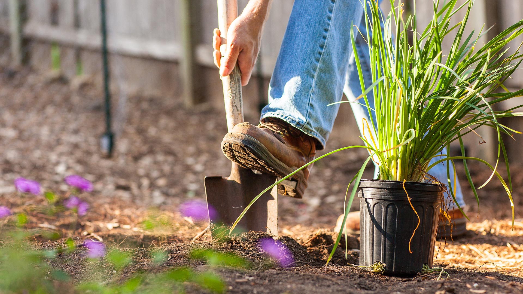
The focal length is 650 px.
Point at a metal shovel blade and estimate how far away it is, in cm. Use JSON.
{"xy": [241, 197], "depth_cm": 159.5}
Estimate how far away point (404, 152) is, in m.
1.369
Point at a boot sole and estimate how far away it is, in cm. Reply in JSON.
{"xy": [263, 162], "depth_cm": 146.2}
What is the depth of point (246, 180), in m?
1.609
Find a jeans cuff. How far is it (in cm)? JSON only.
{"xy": [296, 125], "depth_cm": 155.0}
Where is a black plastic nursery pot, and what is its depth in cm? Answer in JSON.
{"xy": [398, 225], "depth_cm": 133.1}
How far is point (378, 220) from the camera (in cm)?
134.6
